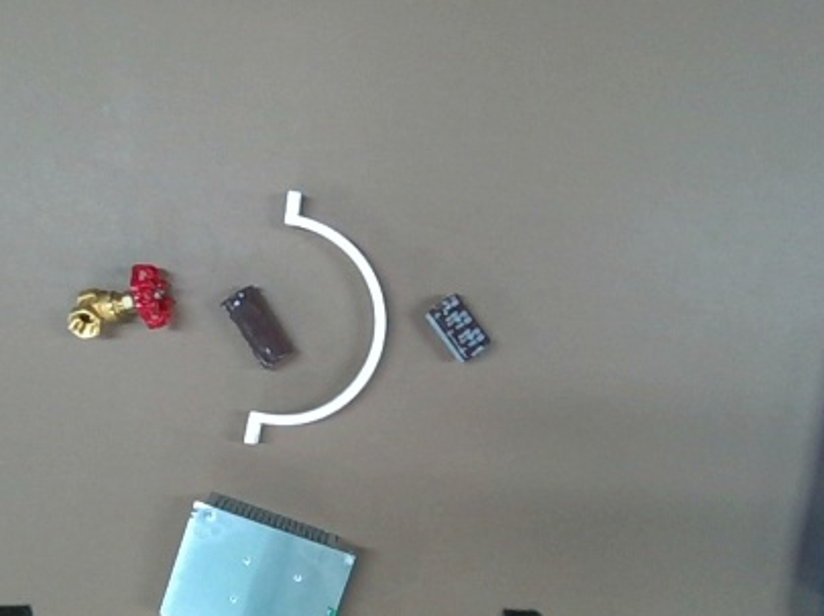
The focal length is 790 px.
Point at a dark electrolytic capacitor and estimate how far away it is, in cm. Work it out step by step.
Location: (253, 316)
Opposite edges: (237, 291), (280, 360)
Span in pixels = sqrt((280 - 237)^2 + (360 - 291)^2) = 81 px
Real span ≈ 6.3 cm
Depth = focal length * real span / span in pixels = 790 * 6.3 / 81 = 61.4 cm
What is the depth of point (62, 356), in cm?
64.1
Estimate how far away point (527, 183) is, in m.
0.610
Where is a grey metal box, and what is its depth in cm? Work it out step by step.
Location: (257, 580)
Opposite edges: (179, 551), (339, 607)
Span in pixels = sqrt((339 - 179)^2 + (607 - 551)^2) = 170 px
Real span ≈ 13.0 cm
Depth = focal length * real span / span in pixels = 790 * 13.0 / 170 = 60.4 cm
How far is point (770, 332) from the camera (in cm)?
60.8
